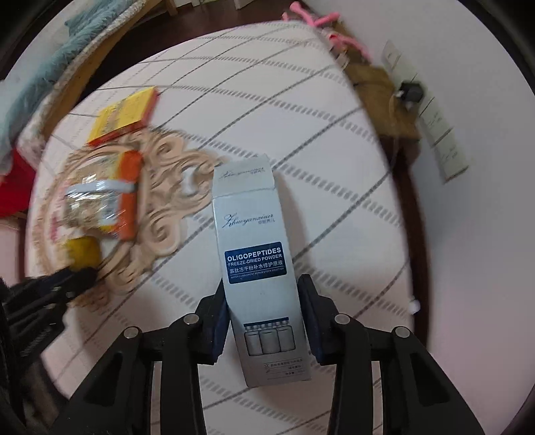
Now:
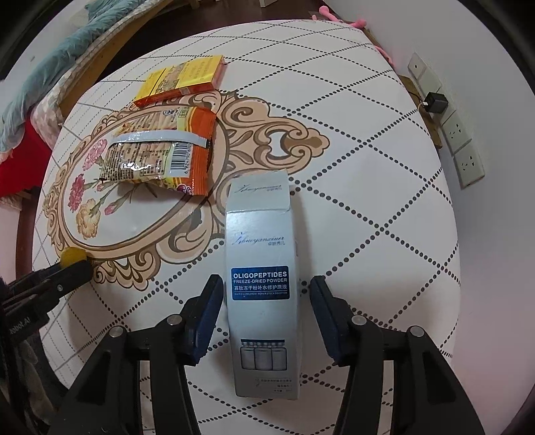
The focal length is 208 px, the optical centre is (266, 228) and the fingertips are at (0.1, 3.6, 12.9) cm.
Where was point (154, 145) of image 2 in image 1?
[93, 195]
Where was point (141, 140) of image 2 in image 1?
[85, 190]
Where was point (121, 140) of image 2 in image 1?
[72, 190]
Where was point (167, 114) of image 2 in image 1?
[101, 163]
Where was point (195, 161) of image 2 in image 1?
[122, 207]
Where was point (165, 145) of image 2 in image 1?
[100, 194]
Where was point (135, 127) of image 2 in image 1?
[82, 176]
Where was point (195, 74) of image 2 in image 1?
[130, 112]
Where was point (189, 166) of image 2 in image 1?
[117, 213]
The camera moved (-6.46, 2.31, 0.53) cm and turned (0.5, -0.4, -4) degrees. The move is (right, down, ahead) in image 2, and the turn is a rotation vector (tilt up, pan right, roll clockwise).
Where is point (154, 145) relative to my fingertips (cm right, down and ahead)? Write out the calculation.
In image 1: (93, 195)
Lens distortion: too large to triangulate
Depth ~ 12.8 cm
Right of the camera ~ -8.2 cm
Down from the camera ~ -6.0 cm
From the fingertips = (right, down, depth) - fingertips = (-8.2, -6.0, 12.8) - (0.1, 3.6, 12.9) = (-8.3, -9.6, -0.1) cm
Is that point where the fingertips would close? no
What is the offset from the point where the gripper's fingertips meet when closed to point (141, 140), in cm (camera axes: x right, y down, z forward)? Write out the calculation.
In image 1: (85, 190)
Lens distortion: too large to triangulate
Depth ~ 12.5 cm
Right of the camera ~ -9.3 cm
Down from the camera ~ -6.6 cm
From the fingertips = (right, down, depth) - fingertips = (-9.3, -6.6, 12.5) - (0.1, 3.6, 12.9) = (-9.4, -10.2, -0.4) cm
Is that point where the fingertips would close? no
